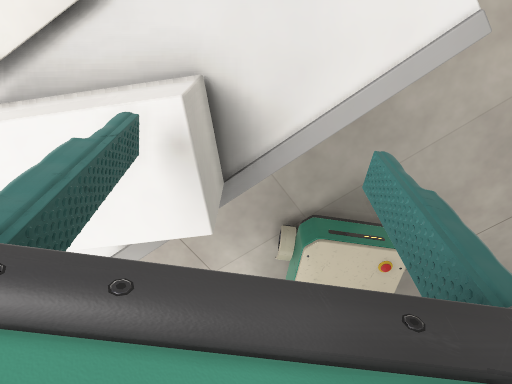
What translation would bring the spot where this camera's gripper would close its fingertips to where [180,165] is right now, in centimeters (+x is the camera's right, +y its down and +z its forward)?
(-4.9, 0.5, 3.5)

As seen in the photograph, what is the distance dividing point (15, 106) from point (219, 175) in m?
0.165

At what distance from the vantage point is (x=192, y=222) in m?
0.260

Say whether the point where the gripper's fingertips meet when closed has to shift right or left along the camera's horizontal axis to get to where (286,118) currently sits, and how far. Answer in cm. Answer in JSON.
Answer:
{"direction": "right", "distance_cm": 2.6}

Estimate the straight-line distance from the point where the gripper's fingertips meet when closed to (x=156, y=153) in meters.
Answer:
0.071

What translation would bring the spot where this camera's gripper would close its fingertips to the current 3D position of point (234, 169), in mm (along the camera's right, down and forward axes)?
(-20, 1, 137)

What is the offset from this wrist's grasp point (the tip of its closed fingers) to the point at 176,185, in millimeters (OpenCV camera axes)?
(-53, 18, 41)

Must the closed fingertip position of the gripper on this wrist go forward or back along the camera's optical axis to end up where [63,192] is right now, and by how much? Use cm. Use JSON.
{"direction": "back", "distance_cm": 8.7}

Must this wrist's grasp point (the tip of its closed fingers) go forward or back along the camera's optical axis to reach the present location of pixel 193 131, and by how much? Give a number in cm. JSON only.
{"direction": "forward", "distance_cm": 3.3}

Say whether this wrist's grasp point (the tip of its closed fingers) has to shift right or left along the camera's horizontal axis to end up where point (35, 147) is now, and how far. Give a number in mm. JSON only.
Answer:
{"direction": "left", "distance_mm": 141}

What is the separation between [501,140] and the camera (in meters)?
1.255

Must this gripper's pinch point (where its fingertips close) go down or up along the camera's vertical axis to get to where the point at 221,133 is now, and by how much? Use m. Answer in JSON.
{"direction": "up", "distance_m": 0.030}

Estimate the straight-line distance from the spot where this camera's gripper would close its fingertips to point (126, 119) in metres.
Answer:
0.070

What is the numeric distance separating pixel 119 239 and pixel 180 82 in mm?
123

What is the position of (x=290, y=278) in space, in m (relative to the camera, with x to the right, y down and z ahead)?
(0.125, 0.312, 1.336)

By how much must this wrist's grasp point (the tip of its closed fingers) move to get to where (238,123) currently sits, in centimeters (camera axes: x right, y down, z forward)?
(-1.5, -3.8, 11.6)

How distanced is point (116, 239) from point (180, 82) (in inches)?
4.89

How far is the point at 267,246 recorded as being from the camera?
1.463 meters

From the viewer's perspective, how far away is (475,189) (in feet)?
4.404

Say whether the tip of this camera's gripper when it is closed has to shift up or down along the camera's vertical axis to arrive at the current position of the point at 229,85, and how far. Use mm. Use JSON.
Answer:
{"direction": "up", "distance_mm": 67}
